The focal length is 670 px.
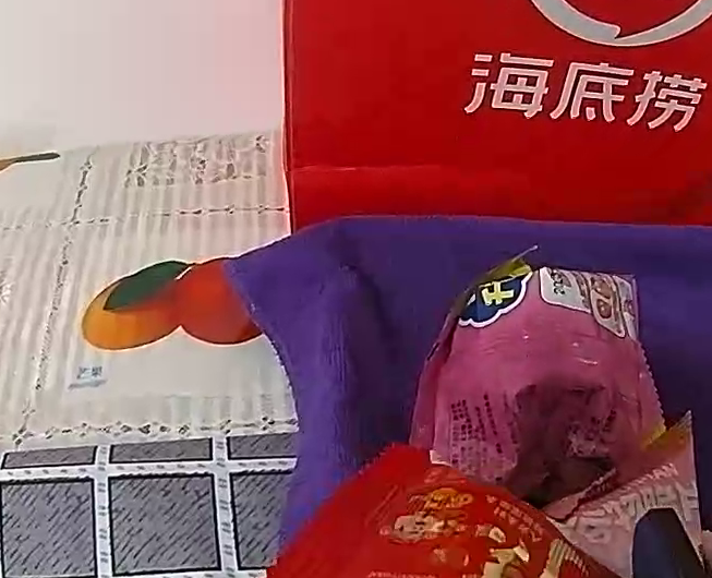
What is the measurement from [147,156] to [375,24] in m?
0.18

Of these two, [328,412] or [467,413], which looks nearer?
[467,413]

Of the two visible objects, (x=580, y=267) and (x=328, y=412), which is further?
(x=580, y=267)

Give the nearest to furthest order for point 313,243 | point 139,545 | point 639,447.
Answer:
1. point 639,447
2. point 139,545
3. point 313,243

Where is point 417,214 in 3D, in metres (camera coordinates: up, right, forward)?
(0.031, 0.024, 0.273)

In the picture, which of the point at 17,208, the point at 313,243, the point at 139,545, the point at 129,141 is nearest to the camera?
the point at 139,545

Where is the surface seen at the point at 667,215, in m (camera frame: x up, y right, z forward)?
(0.037, 0.143, 0.286)

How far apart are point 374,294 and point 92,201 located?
0.546ft

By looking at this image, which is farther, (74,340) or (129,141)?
(129,141)

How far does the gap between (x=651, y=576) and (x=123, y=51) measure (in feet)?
1.07

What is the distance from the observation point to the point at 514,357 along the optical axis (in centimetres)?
18.3

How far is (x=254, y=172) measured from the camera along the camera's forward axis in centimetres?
33.5

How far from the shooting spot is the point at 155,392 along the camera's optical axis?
0.803 ft

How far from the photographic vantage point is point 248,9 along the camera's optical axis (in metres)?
0.31

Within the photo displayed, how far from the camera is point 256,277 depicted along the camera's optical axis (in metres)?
0.24

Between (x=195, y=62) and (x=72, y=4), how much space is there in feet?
0.24

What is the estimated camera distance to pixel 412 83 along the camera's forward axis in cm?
23.3

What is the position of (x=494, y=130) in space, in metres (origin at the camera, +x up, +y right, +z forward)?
(0.061, 0.051, 0.249)

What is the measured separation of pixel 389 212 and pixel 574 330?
0.357 feet

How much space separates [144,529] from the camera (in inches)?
8.02

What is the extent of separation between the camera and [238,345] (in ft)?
0.86

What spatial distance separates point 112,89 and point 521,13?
0.719ft

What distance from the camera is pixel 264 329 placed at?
24.3 centimetres
